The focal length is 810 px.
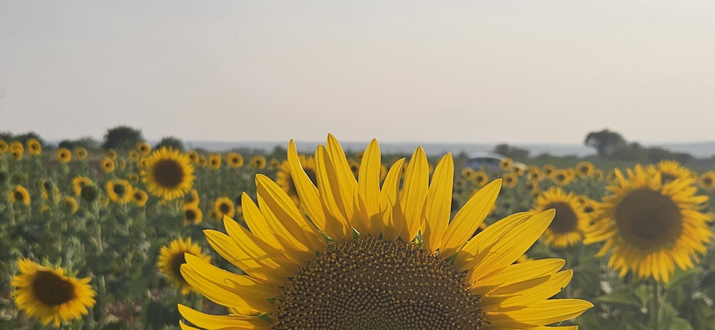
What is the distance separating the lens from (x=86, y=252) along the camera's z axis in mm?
8430

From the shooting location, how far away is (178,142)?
67.6 ft

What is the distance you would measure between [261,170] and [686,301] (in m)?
13.7

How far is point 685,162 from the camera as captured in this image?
5364 centimetres

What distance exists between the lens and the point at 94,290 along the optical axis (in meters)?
6.67

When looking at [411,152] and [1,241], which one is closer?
[411,152]

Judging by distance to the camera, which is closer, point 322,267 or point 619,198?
point 322,267

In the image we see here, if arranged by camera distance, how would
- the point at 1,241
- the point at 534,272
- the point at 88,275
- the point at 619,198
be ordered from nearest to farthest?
the point at 534,272 → the point at 619,198 → the point at 88,275 → the point at 1,241

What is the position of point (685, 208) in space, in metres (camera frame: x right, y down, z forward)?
(2.10, 0.29, 5.29)

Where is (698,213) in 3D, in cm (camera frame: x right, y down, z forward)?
(219, 32, 530)

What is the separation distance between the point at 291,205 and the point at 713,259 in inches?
220

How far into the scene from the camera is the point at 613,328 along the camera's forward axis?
6652mm

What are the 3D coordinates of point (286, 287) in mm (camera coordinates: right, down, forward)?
(-146, 253, 1636)

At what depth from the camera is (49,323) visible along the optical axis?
5.06 metres

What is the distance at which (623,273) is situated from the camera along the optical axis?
546 centimetres

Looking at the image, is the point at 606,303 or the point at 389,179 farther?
the point at 606,303

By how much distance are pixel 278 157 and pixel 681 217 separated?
800 inches

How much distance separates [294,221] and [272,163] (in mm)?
17273

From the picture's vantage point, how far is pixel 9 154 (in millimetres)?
19535

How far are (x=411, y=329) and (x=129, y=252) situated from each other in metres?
9.14

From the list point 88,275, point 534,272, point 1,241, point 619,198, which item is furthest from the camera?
point 1,241

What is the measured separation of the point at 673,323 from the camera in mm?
4696

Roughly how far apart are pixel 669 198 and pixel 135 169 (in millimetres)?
13261
